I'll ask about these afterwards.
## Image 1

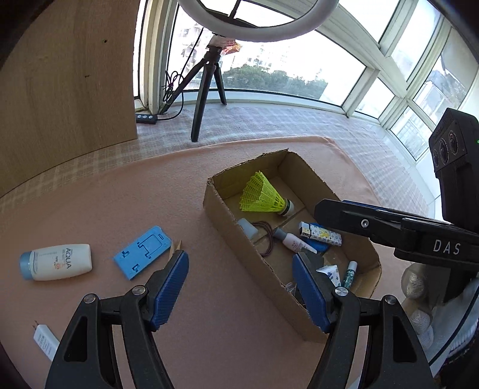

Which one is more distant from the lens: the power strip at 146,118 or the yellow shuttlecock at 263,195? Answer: power strip
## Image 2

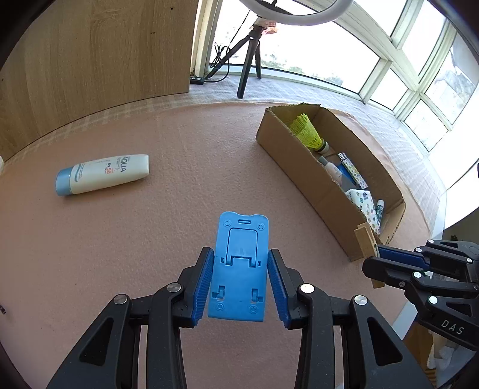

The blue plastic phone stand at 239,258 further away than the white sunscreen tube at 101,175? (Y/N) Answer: N
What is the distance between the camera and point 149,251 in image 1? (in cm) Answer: 20.4
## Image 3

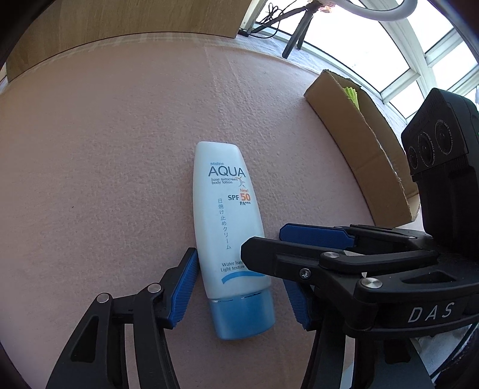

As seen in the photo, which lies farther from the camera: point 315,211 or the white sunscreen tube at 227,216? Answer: point 315,211
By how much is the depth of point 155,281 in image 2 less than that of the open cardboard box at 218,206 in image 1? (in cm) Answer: 4.8
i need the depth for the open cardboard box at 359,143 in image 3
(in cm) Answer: 21.9
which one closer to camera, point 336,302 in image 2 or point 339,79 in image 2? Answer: point 336,302 in image 2
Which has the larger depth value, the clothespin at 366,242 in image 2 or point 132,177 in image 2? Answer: point 132,177 in image 2
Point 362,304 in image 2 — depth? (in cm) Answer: 6.0
